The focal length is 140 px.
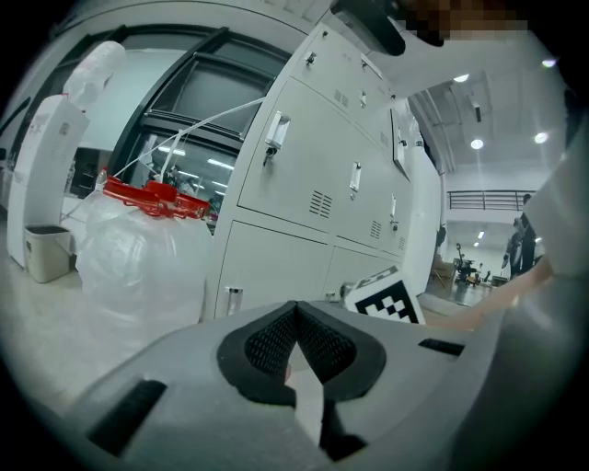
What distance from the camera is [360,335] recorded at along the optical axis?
5.5cm

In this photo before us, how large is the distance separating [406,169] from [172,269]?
3.413 ft

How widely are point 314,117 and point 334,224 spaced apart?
339 mm

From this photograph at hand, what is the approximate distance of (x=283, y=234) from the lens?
0.335 m

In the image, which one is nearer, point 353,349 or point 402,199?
point 353,349

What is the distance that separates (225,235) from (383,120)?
890mm

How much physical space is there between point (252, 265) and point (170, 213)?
202mm

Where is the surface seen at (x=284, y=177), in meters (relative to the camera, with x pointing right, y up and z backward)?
(-0.024, 0.139, -0.324)

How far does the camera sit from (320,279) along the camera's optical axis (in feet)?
1.311

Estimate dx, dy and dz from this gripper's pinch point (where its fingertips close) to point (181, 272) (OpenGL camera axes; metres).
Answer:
(-0.196, -0.011, -0.080)

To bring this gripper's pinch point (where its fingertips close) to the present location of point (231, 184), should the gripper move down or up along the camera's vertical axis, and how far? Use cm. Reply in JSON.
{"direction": "up", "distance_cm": 15.8}

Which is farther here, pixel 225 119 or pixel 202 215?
pixel 225 119

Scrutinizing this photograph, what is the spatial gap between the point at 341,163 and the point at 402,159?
498 millimetres

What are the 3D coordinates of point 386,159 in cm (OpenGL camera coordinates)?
(43.3, 35.1, -53.9)

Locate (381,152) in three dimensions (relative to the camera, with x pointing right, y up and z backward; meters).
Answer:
(0.391, 0.370, -0.515)

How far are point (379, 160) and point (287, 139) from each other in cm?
43.8

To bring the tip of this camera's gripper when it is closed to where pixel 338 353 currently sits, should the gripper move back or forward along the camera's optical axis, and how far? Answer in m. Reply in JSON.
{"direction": "back", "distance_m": 0.053}

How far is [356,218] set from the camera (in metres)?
0.454

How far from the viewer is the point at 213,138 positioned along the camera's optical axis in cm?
79.2

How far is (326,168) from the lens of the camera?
1.243 ft

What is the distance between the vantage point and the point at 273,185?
31.3 centimetres

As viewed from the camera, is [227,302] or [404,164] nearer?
[227,302]

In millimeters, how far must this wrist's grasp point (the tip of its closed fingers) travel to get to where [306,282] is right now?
280

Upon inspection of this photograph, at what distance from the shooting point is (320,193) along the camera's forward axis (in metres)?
0.376

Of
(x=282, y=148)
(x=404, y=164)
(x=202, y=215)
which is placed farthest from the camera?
(x=404, y=164)

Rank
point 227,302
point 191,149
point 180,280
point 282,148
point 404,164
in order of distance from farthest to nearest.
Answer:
point 191,149
point 404,164
point 282,148
point 227,302
point 180,280

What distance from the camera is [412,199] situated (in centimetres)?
70.0
